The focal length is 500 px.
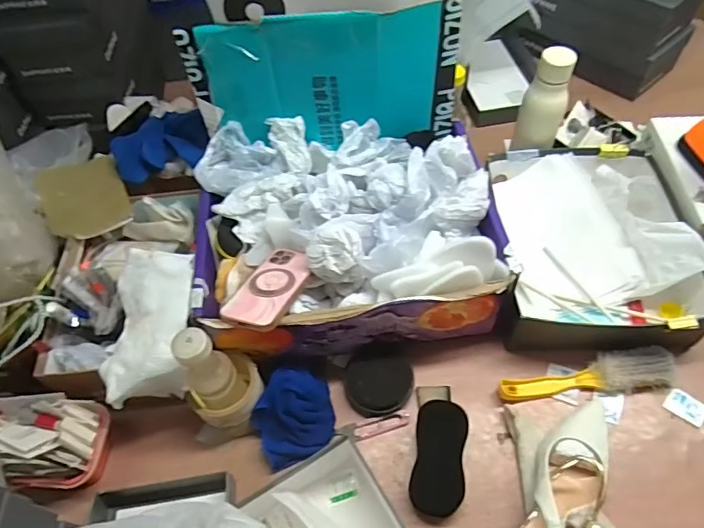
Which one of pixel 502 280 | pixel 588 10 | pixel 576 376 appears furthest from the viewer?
pixel 588 10

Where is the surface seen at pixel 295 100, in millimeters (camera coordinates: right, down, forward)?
(-79, -230, 701)

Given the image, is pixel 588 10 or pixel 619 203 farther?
pixel 588 10

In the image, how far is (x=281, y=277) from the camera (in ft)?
2.124

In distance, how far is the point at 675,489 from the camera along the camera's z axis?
1.930 feet

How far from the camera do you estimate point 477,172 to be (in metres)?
0.654

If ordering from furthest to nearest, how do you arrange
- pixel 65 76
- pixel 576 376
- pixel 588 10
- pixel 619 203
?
1. pixel 588 10
2. pixel 65 76
3. pixel 619 203
4. pixel 576 376

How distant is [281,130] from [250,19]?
0.154 m

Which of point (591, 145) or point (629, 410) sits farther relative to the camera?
point (591, 145)

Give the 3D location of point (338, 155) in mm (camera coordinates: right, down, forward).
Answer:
(-18, -144, 664)

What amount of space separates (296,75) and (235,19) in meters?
0.102

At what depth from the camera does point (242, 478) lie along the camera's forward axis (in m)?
0.631

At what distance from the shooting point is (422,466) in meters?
0.613

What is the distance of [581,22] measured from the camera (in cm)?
97.3

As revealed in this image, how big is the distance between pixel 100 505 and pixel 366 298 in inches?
16.01

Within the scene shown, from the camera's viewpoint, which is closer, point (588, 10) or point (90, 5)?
point (90, 5)

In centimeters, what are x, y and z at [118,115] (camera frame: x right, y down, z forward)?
(-40.7, -25.8, 86.9)

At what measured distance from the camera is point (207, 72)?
2.178 feet

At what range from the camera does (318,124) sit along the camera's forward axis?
2.389 feet

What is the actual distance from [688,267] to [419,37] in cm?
46.2

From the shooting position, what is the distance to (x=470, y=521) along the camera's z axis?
588 mm

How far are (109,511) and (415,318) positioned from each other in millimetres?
443

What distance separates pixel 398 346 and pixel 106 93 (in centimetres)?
66.8
